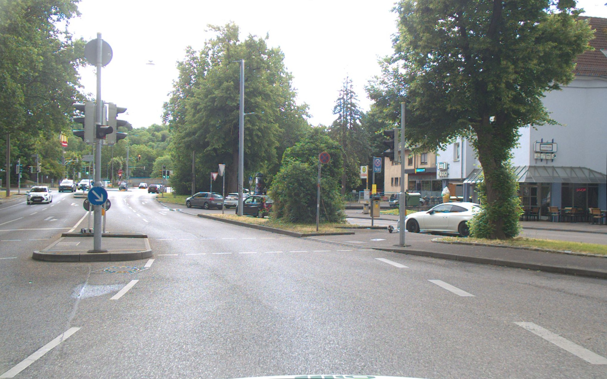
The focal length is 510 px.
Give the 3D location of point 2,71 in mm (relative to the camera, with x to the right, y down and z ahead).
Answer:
(-15897, -5675, 26499)

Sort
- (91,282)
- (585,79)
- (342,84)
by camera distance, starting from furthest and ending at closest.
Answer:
(342,84) → (585,79) → (91,282)

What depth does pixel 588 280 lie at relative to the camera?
9.55 meters

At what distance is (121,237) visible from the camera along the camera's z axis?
15.9m

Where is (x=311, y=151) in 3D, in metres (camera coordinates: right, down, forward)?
(0.14, -1.51, 23.27)

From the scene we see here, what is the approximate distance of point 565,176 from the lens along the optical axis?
32.3m

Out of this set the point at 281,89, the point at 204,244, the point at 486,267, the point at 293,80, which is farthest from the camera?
the point at 293,80

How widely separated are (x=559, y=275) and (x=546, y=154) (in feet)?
79.2

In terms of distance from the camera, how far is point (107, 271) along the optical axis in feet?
31.4

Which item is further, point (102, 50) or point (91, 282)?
point (102, 50)

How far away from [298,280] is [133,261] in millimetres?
4283

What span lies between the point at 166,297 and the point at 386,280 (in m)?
3.89

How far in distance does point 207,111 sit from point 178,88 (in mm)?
17229

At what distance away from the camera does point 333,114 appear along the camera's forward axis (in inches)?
2446

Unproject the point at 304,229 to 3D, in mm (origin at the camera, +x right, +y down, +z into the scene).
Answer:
(-136, 1568, 19349)

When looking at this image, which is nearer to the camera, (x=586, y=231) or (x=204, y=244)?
(x=204, y=244)

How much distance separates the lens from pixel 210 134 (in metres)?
51.2

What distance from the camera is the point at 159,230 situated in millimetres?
20204

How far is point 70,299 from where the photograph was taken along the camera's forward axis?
7172 millimetres

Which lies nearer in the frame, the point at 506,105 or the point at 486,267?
the point at 486,267

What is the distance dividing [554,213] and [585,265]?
21.9 m

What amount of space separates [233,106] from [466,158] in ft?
76.2

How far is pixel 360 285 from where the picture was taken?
858 centimetres
